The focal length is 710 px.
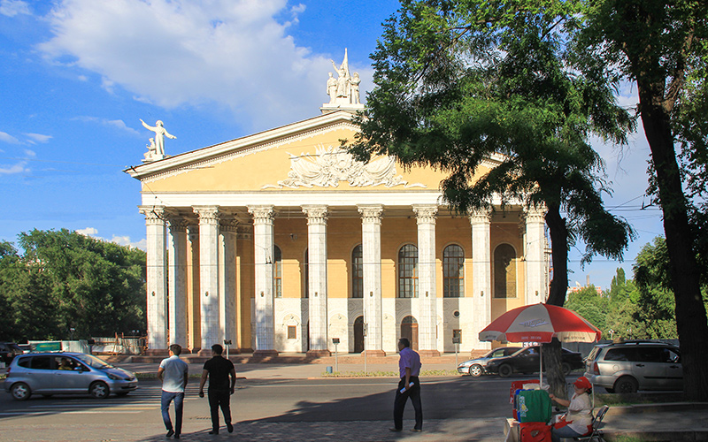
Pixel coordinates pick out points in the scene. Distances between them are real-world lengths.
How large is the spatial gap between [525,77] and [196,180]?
28.6 m

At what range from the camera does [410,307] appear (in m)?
46.7

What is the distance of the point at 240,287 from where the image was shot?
157ft

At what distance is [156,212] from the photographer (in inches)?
1626

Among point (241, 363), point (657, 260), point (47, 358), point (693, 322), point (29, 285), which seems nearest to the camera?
point (693, 322)

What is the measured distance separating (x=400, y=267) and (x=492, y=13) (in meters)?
32.5

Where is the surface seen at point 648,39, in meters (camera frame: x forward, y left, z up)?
(13.58, -5.63, 3.48)

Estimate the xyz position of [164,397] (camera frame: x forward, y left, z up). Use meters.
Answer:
(12.19, 3.26, -3.03)

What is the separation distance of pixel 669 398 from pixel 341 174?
28.6m

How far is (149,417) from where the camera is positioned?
631 inches

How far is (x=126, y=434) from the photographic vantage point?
13.3 metres

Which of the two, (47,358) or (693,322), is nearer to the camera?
(693,322)

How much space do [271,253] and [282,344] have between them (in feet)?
27.1

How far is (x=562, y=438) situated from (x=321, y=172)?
107 ft

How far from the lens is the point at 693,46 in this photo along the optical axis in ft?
45.1

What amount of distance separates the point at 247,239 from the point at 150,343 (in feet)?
33.2

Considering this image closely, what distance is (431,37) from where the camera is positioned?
54.3 feet

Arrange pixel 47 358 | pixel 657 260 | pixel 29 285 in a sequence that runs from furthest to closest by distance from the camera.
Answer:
pixel 29 285 → pixel 47 358 → pixel 657 260

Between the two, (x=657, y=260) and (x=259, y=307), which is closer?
(x=657, y=260)

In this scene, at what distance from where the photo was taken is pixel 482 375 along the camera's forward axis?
31.5 metres

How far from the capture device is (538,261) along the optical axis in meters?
41.8

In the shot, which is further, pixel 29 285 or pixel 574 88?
pixel 29 285

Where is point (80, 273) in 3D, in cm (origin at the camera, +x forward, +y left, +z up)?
(6850, 2646, -509)
